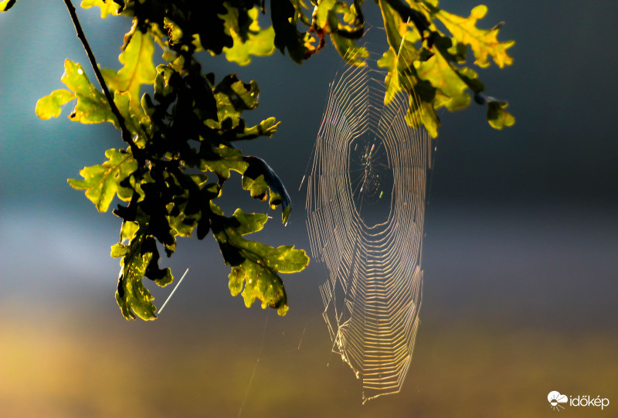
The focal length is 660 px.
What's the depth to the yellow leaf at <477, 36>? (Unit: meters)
0.555 m.
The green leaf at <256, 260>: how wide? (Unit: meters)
0.056 m.
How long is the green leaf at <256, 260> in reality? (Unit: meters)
0.088 m.
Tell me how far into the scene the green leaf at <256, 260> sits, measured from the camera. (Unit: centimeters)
51.8 cm.
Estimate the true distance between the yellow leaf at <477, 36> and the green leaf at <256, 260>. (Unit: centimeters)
26.2 cm.
